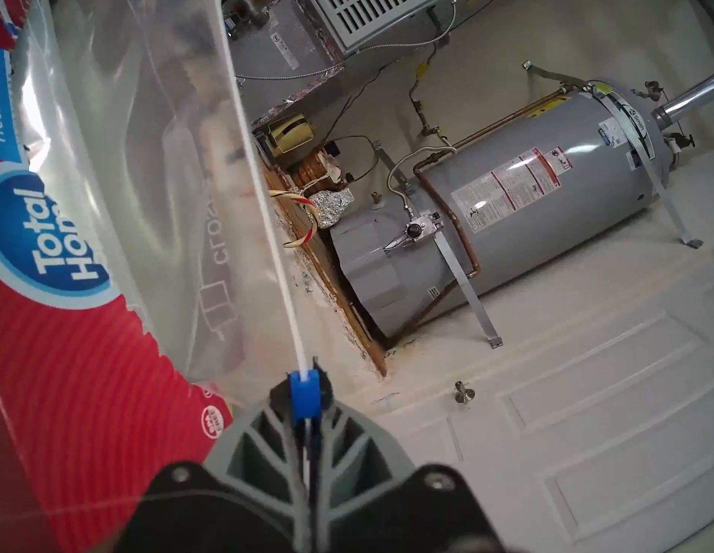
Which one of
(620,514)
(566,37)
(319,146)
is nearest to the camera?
(620,514)

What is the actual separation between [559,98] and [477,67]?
486mm

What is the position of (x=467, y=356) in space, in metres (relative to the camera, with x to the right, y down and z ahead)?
(0.440, 0.308, 1.461)

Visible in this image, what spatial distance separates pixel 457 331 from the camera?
161.7 centimetres

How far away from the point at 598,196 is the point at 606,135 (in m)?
0.240

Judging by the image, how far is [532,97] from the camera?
188.5 cm

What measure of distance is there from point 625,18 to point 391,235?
1.917m

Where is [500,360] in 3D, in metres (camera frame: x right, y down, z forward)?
(0.531, 0.300, 1.356)

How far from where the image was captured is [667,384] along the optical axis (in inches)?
36.22

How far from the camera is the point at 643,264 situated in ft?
4.570

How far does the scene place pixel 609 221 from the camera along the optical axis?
158.9 cm

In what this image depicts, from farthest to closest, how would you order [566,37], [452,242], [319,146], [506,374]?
[566,37], [319,146], [452,242], [506,374]

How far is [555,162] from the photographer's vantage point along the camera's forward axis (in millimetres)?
1440

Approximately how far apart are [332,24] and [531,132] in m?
0.883

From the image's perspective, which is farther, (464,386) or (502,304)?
(502,304)

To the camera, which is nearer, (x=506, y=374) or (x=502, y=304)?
(x=506, y=374)

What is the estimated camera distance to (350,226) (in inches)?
62.82

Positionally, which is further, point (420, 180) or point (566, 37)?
point (566, 37)

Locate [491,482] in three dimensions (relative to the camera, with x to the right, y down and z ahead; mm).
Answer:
(373, 549, 949)

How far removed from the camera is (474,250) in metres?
1.492

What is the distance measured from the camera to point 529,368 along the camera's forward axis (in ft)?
4.148

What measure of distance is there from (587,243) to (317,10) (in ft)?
4.890

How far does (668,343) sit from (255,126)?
5.122ft
